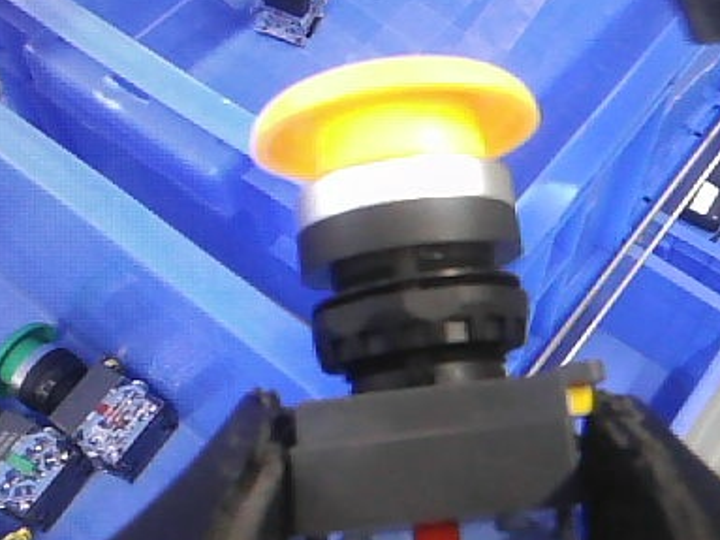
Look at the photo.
If I'm looking through this camera, how far away is the spot at pixel 546,409? [mm] Leave out the unit.
=> 104
Between the spot at pixel 546,143 and the spot at pixel 546,409, what's the distance? [mm] Leave out the unit.
=> 443
How much larger is the depth of the spot at pixel 74,501 than that of the spot at pixel 408,270? [mm] Leave out the unit.
=> 309
Please tell me the depth of the spot at pixel 546,143 as seen from the camera. [mm] Leave out the unit.
=> 529
what's the real distance the spot at pixel 687,461 to the spot at pixel 611,401
[mm] Leave out the unit.
=> 13
